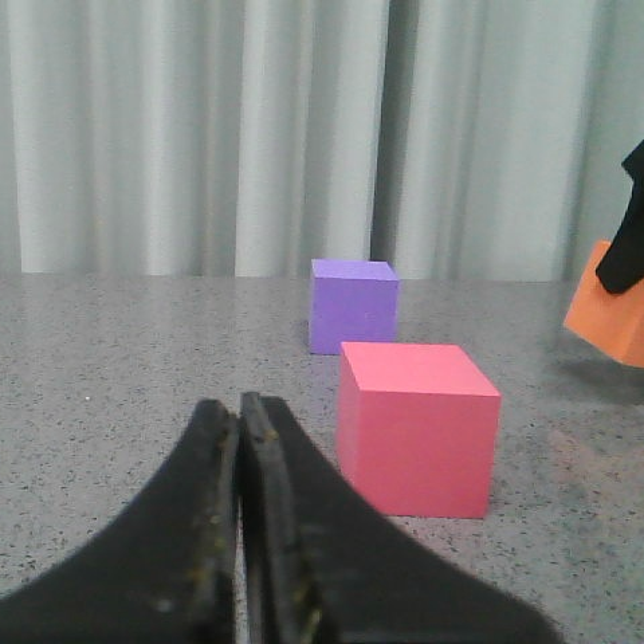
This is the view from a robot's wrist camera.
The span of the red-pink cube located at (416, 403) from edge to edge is 2.9 inches.
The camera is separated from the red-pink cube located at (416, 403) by 11.2 inches.
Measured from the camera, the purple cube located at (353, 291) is 18.8 inches away.
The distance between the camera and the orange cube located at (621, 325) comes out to 16.0 inches.
